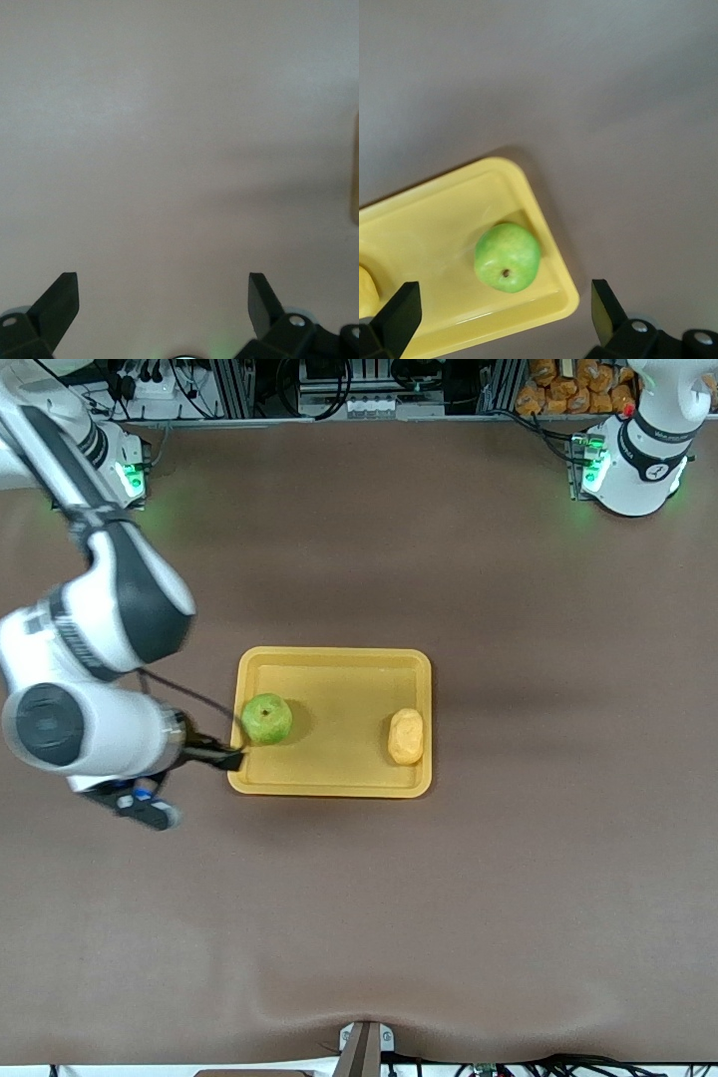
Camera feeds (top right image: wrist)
> What distance is the tray at (509,168) from the camera at? Measure in centimetres.
32.2
> The apple at (508,257) width? Measure in centimetres.
8.0
> Taking depth into account, what's the distance between the apple at (508,257) and the tray at (509,168)? Measure in centimetres.
9.8
> How far does the apple at (508,257) lie from the point of view of this shot? Measure in centimetres.
32.3
